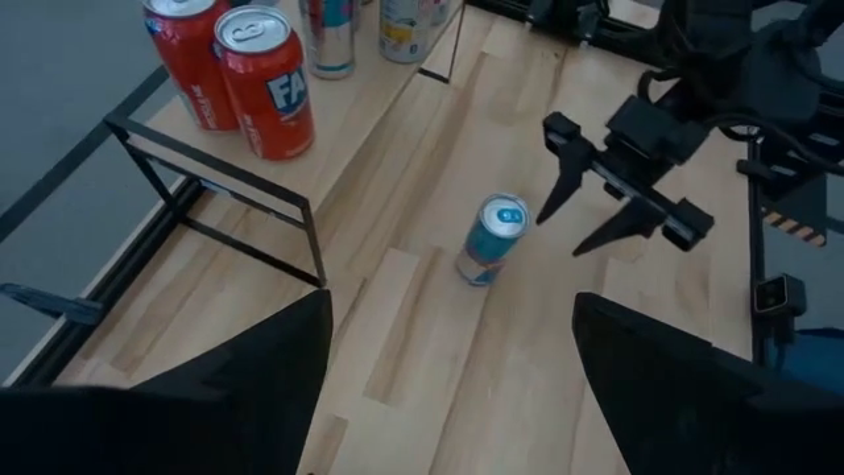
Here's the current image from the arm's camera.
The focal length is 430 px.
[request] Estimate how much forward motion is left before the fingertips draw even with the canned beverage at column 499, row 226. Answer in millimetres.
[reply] 300 millimetres
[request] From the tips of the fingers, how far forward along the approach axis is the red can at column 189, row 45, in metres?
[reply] 0.259 metres
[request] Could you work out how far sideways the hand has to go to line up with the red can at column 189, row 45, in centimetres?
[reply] 19.2 centimetres to the left
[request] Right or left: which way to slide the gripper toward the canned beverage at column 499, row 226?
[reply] right
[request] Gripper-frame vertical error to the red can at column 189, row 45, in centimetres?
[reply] 8.6 centimetres up
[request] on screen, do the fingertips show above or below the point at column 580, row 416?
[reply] above
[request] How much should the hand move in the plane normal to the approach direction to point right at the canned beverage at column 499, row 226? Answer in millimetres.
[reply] 61 millimetres to the right, 72 millimetres down
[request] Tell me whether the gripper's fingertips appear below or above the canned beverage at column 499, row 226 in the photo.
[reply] below
